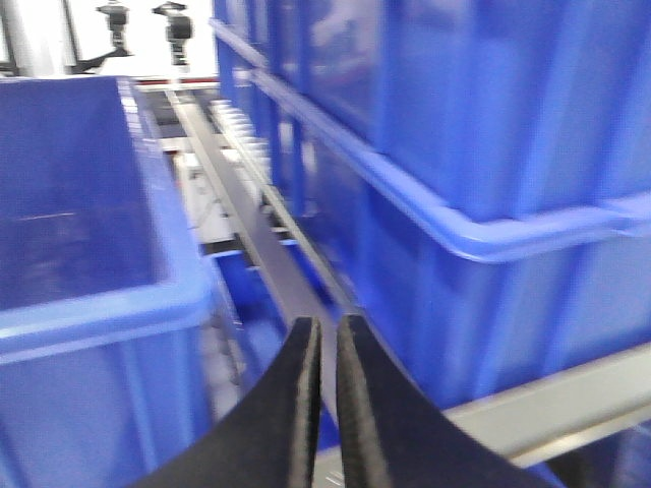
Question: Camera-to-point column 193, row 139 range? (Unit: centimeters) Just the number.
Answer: 82.8

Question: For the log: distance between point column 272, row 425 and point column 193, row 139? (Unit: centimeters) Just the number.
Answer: 80.3

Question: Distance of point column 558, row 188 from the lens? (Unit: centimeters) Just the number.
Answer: 31.9

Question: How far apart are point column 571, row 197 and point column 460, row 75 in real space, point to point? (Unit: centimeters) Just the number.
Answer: 11.3

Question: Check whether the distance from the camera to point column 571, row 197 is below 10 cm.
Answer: Nope

